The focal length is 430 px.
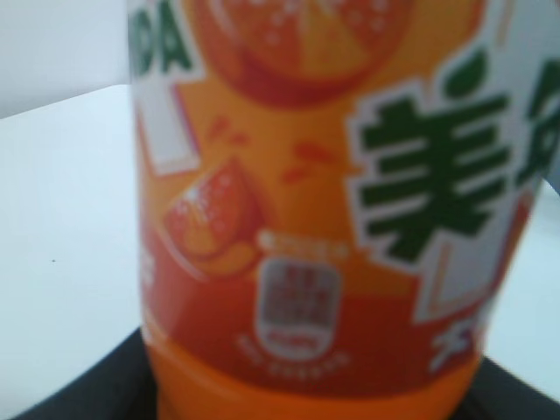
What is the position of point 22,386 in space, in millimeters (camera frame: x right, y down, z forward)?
(-125, 90, 207)

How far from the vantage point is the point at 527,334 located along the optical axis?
23.8cm

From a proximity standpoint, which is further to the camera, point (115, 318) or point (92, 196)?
point (92, 196)

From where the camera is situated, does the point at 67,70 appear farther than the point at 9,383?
Yes

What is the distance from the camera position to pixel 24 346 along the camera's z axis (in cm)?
22.4

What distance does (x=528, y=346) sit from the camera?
231 mm

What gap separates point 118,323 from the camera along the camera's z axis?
24.7cm

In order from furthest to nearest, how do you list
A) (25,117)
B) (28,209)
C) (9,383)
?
(25,117) > (28,209) > (9,383)

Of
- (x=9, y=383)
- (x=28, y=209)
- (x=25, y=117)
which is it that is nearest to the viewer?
(x=9, y=383)

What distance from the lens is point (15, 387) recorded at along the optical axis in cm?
20.6

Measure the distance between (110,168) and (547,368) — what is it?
0.350 meters

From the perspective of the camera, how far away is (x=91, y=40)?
545mm

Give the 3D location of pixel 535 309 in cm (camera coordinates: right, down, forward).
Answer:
(15.1, 6.6, 25.8)

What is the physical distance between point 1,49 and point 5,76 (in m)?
0.030

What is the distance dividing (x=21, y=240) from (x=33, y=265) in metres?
0.028

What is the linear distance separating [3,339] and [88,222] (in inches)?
4.17

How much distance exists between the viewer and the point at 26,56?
502 mm

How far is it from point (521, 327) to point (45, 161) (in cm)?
37.7

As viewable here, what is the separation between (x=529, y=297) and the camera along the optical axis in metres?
0.265

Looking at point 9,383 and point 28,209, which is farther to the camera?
point 28,209

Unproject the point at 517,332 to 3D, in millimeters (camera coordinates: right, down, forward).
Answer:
(129, 74, 238)

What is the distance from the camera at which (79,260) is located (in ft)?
0.925

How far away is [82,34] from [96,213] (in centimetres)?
31.7
